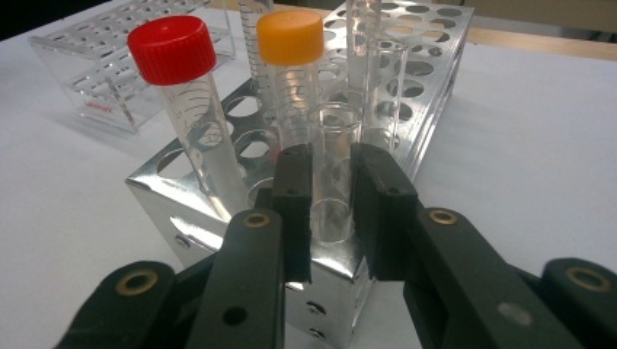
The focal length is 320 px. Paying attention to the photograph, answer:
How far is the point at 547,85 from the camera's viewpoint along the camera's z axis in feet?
0.967

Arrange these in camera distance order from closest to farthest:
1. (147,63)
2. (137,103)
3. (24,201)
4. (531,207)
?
1. (147,63)
2. (531,207)
3. (24,201)
4. (137,103)

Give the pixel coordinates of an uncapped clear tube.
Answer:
(332, 170)

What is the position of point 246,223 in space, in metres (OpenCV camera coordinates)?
(-0.014, 0.011, 0.072)

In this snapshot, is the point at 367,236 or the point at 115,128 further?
the point at 115,128

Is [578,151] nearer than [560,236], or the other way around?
[560,236]

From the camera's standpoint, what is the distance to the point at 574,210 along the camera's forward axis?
194mm

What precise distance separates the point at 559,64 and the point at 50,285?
46.0cm

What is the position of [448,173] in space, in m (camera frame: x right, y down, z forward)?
(0.099, 0.000, 0.221)

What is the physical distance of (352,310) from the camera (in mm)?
119

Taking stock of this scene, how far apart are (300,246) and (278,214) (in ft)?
0.036

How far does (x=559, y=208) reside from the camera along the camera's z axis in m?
0.195

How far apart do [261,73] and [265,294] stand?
0.137 meters

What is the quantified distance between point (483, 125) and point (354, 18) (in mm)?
166

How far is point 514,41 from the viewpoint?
1.324 ft

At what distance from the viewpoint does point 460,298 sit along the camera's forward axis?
0.052 metres

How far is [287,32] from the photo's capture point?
9.2 centimetres

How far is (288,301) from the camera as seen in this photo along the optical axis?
0.135 meters

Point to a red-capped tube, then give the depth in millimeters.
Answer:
(189, 109), 92 millimeters

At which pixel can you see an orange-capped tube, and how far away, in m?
[291, 80], 0.103 m
